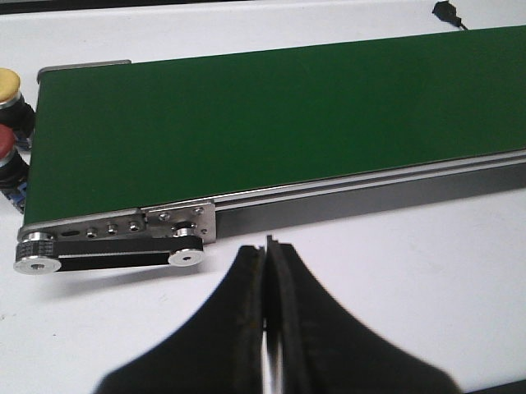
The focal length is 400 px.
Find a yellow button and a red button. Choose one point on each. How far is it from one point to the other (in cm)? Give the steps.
Yellow button: pixel (10, 80), depth ≈ 33.8 cm
Red button: pixel (6, 133), depth ≈ 30.6 cm
Difference across the image ≈ 5.1 cm
Depth difference = 33.8 - 30.6 = 3.2 cm
Distance = sqrt(difference across the image^2 + depth difference^2) = sqrt(5.1^2 + 3.2^2) = 6.0 cm
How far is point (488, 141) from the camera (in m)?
0.335
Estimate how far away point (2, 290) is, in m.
0.317
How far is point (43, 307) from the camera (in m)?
0.312
